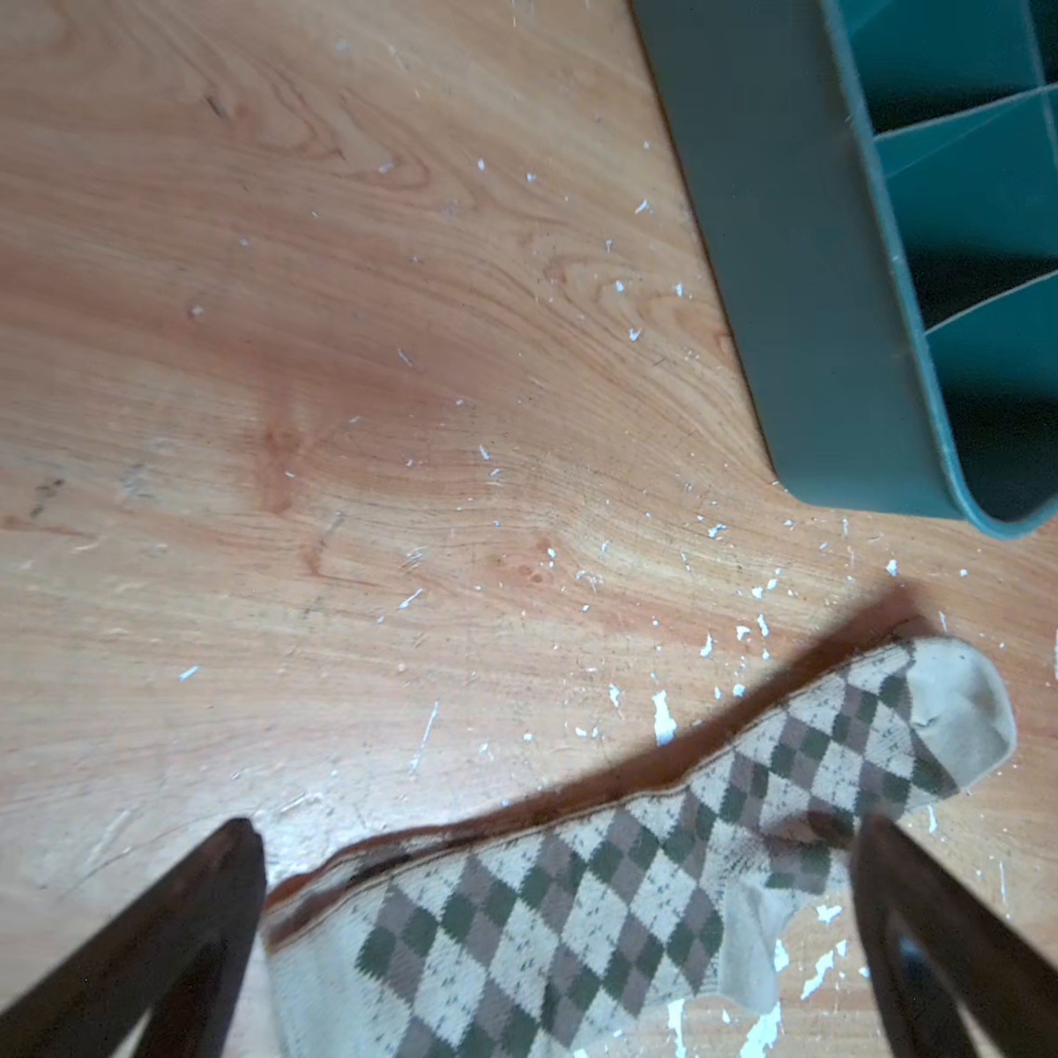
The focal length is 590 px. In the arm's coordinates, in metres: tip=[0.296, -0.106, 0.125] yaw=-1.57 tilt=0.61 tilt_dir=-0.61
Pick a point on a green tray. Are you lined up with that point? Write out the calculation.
Green tray: pixel (989, 189)
Going straight down, the gripper lands at: (412, 682)
Offset right in the picture ~ 0.214 m
Offset up in the picture ~ 0.173 m
Picture right, in the arm's axes = (cos(yaw), sin(yaw)) = (cos(-1.57), sin(-1.57)) = (0.001, -1.000)
Picture up, in the arm's axes = (-sin(yaw), cos(yaw)) = (1.000, 0.001)
Move = offset right * picture right + offset up * picture up = 0.214 * (0.001, -1.000) + 0.173 * (1.000, 0.001) = (0.173, -0.214) m
Goal = tip + move = (0.296, -0.106) + (0.173, -0.214) = (0.469, -0.320) m
Length of the move = sqrt(0.173**2 + (-0.214)**2) = 0.275 m
Lined up (within 0.02 m)? 0.275 >= 0.02, so no
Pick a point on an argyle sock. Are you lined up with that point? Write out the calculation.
Argyle sock: pixel (466, 938)
Going straight down, the gripper lands at: (412, 682)
Offset right in the picture ~ 0.018 m
Offset up in the picture ~ -0.080 m
Picture right, in the arm's axes = (cos(yaw), sin(yaw)) = (cos(-1.57), sin(-1.57)) = (0.001, -1.000)
Picture up, in the arm's axes = (-sin(yaw), cos(yaw)) = (1.000, 0.001)
Move = offset right * picture right + offset up * picture up = 0.018 * (0.001, -1.000) + (-0.080) * (1.000, 0.001) = (-0.080, -0.018) m
Goal = tip + move = (0.296, -0.106) + (-0.080, -0.018) = (0.216, -0.124) m
Length of the move = sqrt((-0.080)**2 + (-0.018)**2) = 0.082 m
Lined up (within 0.02 m)? 0.082 >= 0.02, so no
